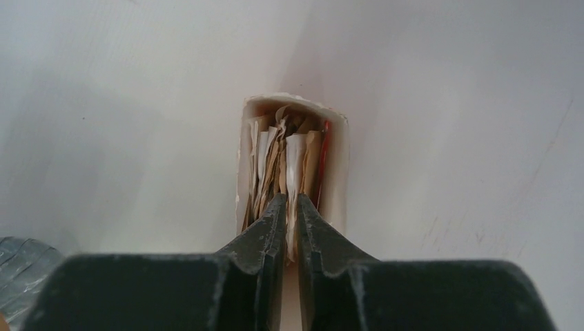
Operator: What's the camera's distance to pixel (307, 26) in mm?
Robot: 272 mm
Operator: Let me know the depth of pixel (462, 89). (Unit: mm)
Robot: 289 mm
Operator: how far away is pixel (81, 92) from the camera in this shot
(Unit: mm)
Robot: 266 mm
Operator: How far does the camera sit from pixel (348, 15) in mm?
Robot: 274 mm
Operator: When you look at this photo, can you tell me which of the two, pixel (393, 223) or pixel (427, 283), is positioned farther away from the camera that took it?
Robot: Pixel (393, 223)
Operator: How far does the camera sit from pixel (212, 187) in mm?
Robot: 285 mm
